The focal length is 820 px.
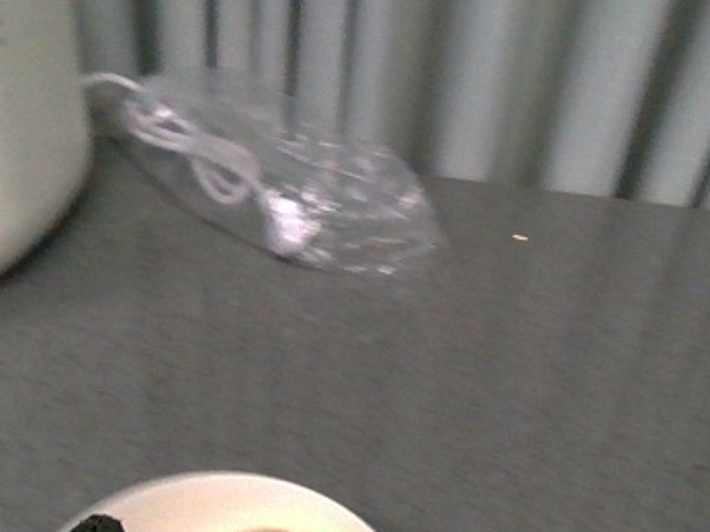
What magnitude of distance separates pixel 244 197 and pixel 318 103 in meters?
0.119

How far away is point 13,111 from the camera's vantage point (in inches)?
15.66

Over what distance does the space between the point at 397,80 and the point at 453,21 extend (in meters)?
0.056

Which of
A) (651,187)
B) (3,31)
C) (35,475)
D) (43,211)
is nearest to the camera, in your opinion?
(35,475)

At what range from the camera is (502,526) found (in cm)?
33.6

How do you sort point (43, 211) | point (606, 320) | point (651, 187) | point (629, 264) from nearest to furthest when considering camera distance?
point (43, 211) → point (606, 320) → point (629, 264) → point (651, 187)

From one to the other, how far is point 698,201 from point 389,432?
405 mm

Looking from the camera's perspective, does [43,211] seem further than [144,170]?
No

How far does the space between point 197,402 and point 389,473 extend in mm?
98

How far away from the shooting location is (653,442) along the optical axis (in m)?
0.397

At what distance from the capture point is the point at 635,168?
0.661 metres

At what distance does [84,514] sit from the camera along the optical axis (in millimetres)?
293

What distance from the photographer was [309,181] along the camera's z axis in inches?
19.80

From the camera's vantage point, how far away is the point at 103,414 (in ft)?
1.204

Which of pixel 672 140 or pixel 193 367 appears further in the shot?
pixel 672 140

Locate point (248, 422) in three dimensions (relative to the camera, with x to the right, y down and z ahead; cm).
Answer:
(-4.9, 7.3, 37.4)

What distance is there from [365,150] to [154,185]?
153 millimetres

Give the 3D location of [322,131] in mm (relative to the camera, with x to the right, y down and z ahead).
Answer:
(-22, -88, 559)

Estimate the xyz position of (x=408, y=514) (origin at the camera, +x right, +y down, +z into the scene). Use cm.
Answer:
(2.2, 10.5, 33.5)

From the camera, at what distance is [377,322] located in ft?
1.520

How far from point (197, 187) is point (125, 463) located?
0.252m

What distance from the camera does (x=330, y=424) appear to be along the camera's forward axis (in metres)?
0.380

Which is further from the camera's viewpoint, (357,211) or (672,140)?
(672,140)
